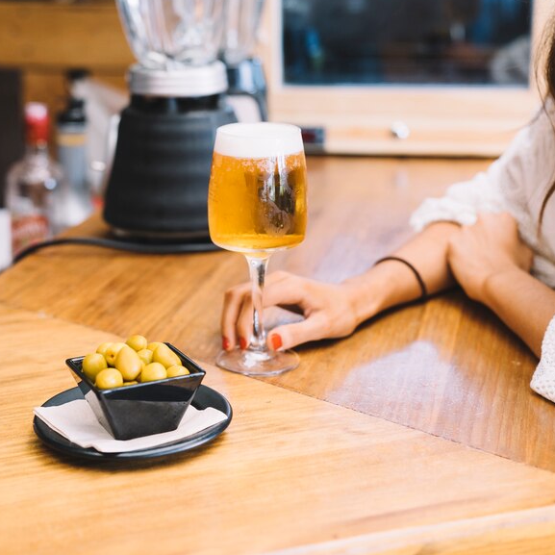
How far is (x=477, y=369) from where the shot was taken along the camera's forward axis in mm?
1030

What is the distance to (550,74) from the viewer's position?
125 centimetres

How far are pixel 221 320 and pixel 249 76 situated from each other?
95 cm

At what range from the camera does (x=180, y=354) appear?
835 mm

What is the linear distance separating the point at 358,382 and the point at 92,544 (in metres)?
0.39

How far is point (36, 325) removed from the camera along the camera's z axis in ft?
3.73

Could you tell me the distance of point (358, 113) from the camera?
7.49 ft

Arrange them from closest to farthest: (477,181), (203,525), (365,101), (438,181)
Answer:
1. (203,525)
2. (477,181)
3. (438,181)
4. (365,101)

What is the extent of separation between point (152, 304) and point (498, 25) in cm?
135

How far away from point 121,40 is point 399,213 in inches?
40.1

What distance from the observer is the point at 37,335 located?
110 cm

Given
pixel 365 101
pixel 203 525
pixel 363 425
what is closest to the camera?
pixel 203 525

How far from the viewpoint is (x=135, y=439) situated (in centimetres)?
80

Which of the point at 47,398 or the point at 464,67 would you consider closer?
the point at 47,398

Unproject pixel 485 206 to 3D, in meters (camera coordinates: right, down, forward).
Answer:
(0.31, -0.11, 1.37)

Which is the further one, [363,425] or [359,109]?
[359,109]

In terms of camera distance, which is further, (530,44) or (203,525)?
(530,44)

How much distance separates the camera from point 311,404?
36.3 inches

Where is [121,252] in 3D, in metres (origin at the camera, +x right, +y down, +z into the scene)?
(-0.25, -0.04, 1.47)

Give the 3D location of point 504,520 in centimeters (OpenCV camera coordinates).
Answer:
(18, 19, 72)

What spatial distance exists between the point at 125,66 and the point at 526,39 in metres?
1.00

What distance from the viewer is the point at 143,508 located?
0.72 m

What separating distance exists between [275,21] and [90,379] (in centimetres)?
165
